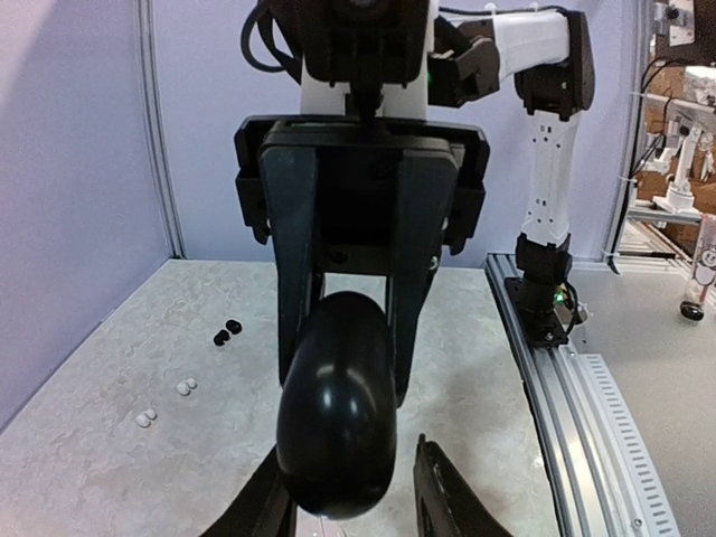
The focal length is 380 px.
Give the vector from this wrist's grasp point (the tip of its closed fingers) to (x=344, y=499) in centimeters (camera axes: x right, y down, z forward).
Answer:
(-0.2, -0.7, -2.8)

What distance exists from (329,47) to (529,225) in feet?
1.596

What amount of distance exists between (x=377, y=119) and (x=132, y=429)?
18.29 inches

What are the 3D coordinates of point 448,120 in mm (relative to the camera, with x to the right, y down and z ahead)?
(179, -275, 681)

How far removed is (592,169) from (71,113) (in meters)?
1.005

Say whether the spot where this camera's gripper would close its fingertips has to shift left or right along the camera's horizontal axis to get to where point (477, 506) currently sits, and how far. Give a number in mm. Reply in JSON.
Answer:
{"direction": "right", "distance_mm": 24}

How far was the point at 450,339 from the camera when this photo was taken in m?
0.550

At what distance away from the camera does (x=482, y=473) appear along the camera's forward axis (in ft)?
1.121

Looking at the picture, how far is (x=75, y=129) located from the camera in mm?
519

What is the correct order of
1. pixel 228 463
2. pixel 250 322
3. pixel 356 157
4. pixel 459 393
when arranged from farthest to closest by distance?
pixel 250 322 > pixel 459 393 > pixel 228 463 > pixel 356 157

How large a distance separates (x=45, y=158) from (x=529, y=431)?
31.52 inches

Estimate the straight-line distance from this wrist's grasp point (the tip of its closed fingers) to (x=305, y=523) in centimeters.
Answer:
28.9

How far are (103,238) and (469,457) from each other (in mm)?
710

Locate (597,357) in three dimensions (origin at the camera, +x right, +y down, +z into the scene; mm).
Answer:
(365, 141, 481)

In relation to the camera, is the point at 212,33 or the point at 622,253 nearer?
the point at 212,33

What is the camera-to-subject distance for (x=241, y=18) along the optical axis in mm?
630

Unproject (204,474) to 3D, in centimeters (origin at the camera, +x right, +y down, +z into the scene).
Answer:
(-16.3, 22.8, 34.6)

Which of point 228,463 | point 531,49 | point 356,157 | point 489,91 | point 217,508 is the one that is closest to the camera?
point 356,157

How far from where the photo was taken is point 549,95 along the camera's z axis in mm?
380

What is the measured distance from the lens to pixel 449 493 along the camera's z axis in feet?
0.225

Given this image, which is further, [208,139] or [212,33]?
[208,139]

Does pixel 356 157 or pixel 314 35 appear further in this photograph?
pixel 356 157

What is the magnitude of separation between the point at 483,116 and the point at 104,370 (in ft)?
2.602

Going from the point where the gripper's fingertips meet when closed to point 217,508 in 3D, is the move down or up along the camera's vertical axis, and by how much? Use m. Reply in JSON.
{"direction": "down", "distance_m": 0.193}

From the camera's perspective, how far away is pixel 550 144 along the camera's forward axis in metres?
0.421

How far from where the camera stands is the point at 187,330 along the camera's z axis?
1.905 ft

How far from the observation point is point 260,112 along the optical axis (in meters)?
0.717
